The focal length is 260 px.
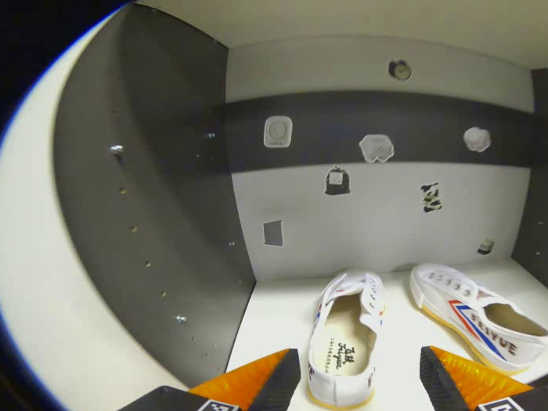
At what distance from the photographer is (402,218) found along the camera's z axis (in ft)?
1.097

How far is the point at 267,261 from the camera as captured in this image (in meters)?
0.405

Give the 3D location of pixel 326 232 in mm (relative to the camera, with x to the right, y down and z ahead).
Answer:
(78, 46, 369)

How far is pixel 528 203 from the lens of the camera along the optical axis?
0.261 metres

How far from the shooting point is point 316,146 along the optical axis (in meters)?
0.330

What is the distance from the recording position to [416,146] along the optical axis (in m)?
0.296

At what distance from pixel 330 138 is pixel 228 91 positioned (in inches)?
6.70

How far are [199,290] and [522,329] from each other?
34.0 cm

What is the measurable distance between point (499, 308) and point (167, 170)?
1.223 feet

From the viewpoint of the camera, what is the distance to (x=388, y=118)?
11.62 inches

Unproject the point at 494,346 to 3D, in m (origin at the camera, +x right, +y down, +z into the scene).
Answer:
(0.207, 0.161, 0.136)

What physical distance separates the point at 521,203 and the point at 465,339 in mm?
296

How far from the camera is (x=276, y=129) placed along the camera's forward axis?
334mm

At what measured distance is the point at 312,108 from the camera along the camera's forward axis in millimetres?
315

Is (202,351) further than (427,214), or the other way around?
(427,214)

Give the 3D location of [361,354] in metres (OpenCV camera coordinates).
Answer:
(0.081, 0.181, 0.211)

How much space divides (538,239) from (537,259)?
4.0cm

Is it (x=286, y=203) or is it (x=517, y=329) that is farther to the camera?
(x=286, y=203)

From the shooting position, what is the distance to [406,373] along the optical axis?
0.589 feet

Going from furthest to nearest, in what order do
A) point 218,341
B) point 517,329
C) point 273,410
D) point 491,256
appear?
point 491,256 > point 218,341 > point 517,329 > point 273,410

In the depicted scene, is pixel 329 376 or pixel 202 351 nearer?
pixel 329 376

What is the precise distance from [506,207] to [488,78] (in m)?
0.252

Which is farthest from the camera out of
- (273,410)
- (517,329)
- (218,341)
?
(218,341)
